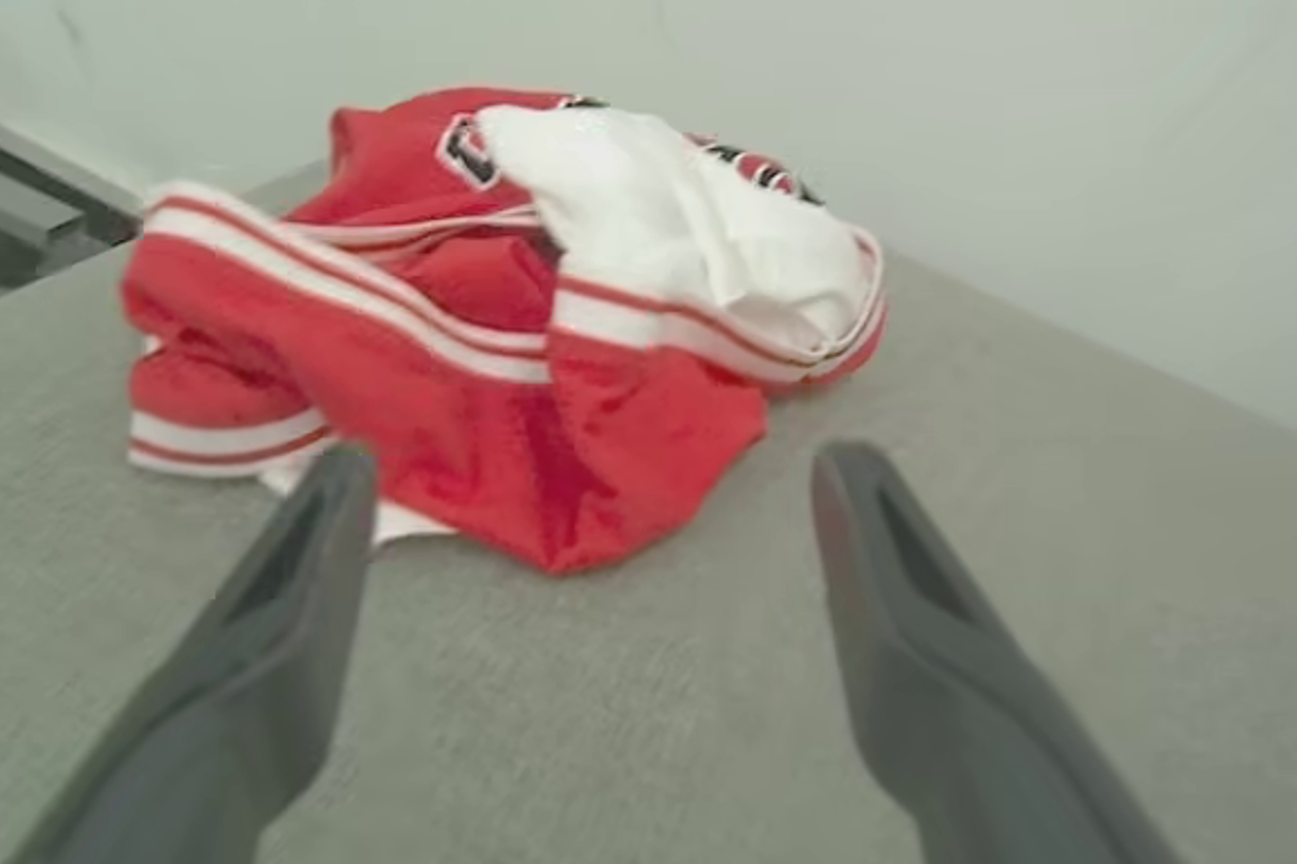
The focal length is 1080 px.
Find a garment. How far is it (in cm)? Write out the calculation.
Pixel: (629, 292)
Edges: (144, 226), (783, 390)
Apparent size = √((783 - 144)² + (390 - 226)²) = 660 px
Real size ≈ 18.4 cm
Distance = focal length · real size / apparent size = 1080 · 18.4 / 660 = 30.1 cm
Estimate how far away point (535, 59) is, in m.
0.697
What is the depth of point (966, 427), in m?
0.367
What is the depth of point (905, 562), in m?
0.092
